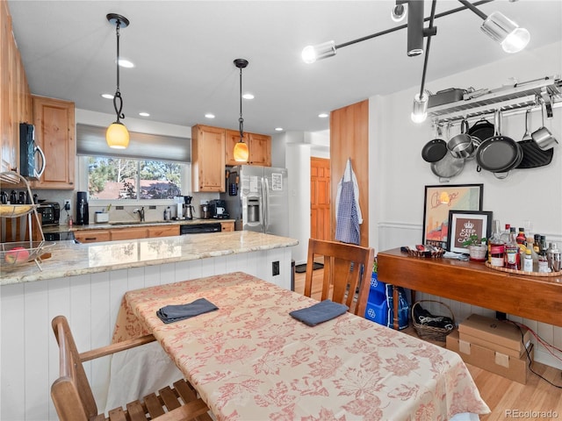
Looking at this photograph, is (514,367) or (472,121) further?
(472,121)

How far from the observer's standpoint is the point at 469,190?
2627 millimetres

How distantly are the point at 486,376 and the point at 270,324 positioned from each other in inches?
76.9

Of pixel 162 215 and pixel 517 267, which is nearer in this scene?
pixel 517 267

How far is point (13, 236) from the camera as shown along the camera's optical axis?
251 cm

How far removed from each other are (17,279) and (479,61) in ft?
11.2

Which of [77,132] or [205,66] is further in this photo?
[77,132]

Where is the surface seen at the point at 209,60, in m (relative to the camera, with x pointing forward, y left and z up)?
(2.46, 0.60, 1.27)

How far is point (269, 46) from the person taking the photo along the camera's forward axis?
2.24m

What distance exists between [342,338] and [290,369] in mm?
262

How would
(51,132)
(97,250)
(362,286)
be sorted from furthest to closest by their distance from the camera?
1. (51,132)
2. (97,250)
3. (362,286)

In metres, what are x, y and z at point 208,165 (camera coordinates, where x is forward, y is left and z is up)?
(4.61, 1.14, 0.71)

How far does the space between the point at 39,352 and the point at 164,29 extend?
205cm

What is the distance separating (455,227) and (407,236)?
0.55 metres

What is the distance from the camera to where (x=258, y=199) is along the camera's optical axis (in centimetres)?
473

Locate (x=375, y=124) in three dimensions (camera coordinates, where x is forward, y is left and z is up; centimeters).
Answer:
(329, -106, 96)

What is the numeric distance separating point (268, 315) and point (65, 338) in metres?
0.68

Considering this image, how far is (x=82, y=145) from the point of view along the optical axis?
12.6 ft

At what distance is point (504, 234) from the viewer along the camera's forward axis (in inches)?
89.4

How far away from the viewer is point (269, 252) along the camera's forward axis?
2193mm

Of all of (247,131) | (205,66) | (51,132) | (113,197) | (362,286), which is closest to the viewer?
(362,286)

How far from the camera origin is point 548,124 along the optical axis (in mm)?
2221

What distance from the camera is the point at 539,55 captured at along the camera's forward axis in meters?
2.27
